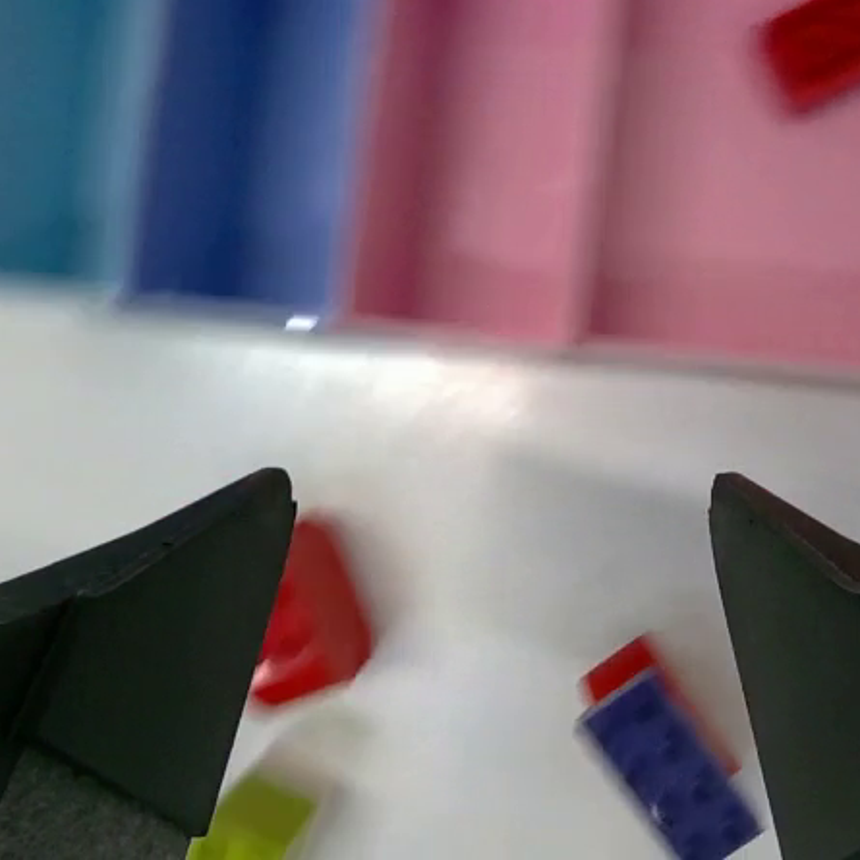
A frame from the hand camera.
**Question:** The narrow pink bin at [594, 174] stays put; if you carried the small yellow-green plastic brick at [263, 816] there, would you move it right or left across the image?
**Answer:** right

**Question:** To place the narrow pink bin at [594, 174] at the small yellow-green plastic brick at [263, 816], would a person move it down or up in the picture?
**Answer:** down

